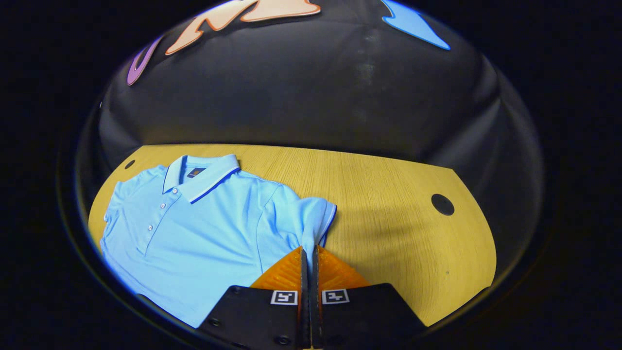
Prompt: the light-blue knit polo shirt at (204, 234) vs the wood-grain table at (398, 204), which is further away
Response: the wood-grain table

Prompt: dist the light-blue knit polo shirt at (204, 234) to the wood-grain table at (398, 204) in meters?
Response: 0.266 m

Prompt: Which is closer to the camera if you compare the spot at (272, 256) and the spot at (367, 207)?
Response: the spot at (272, 256)

